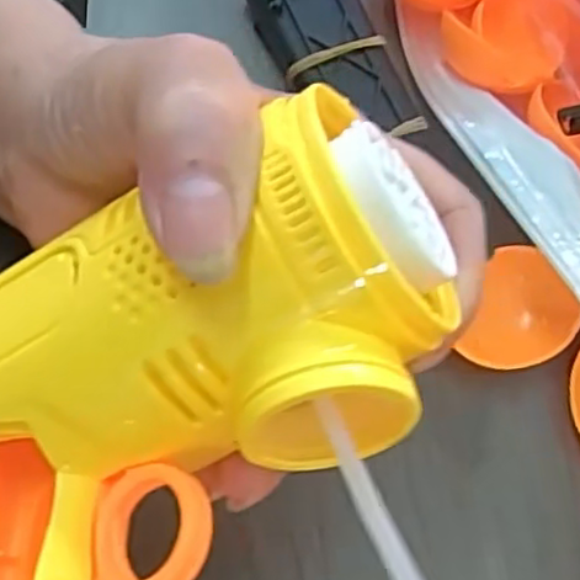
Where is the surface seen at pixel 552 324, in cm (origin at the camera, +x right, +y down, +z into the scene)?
(7.9, 1.0, 25.7)

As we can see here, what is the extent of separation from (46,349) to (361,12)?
16.4 centimetres

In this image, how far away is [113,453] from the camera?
0.169m

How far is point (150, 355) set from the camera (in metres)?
0.157

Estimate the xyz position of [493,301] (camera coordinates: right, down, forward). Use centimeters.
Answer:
(6.2, 0.3, 25.8)

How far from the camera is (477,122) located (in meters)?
0.259

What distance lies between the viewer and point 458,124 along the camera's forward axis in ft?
0.853

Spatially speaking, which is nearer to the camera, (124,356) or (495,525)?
(124,356)

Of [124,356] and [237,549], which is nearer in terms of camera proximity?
[124,356]

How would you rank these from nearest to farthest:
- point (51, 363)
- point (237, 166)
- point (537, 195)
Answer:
1. point (237, 166)
2. point (51, 363)
3. point (537, 195)

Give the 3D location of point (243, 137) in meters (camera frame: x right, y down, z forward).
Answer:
(-0.008, -0.026, 0.144)

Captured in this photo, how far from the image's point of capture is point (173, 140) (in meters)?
0.141

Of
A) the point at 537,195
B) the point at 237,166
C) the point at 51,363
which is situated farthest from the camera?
the point at 537,195

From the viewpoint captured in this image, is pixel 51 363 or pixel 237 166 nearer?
pixel 237 166

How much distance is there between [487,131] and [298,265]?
133 millimetres

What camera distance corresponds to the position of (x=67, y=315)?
164 millimetres

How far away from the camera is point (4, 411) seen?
0.549 feet

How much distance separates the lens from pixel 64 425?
0.165 metres

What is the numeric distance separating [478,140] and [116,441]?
0.482 feet

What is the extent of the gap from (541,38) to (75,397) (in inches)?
7.95

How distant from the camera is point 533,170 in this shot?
0.811 ft
